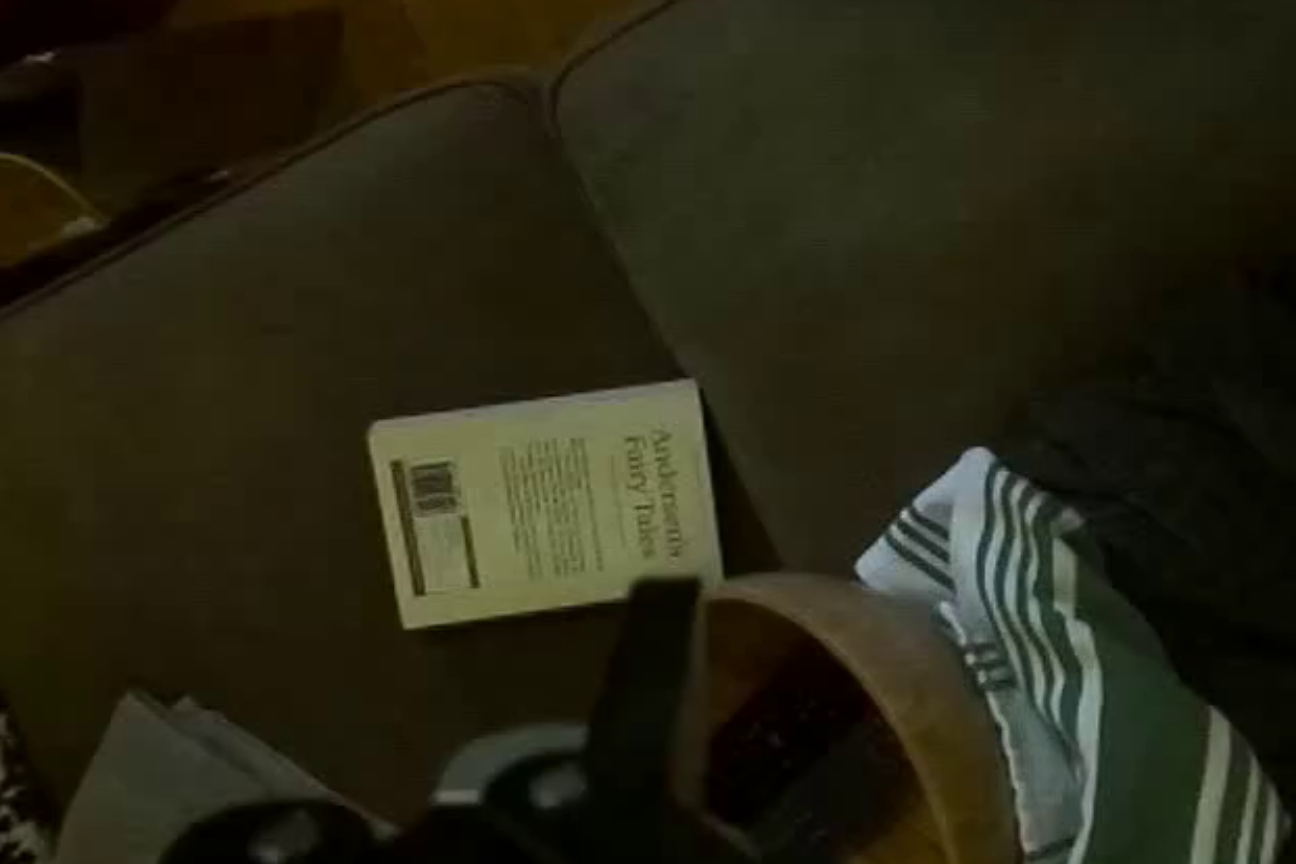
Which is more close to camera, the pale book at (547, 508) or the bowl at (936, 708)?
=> The bowl is nearer the lens.
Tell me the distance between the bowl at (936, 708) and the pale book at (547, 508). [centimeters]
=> The distance is about 29.5cm.
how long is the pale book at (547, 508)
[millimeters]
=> Best guess, 204mm.
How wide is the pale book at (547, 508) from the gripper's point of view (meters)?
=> Around 0.130m, I'd say.
